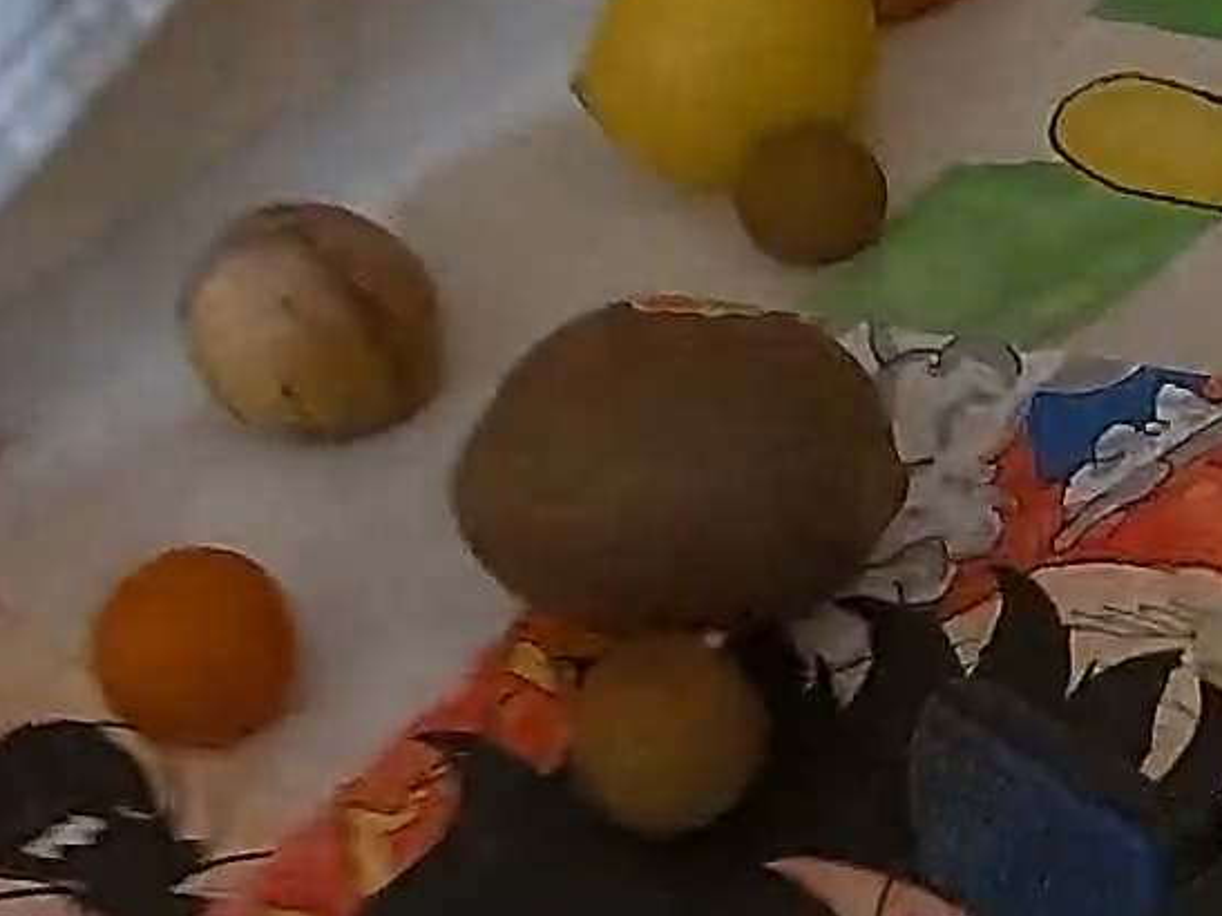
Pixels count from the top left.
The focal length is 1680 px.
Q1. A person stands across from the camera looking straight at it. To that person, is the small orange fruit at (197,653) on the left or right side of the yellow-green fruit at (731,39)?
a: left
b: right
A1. b

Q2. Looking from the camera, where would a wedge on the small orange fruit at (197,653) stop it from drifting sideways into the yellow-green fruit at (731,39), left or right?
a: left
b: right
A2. b

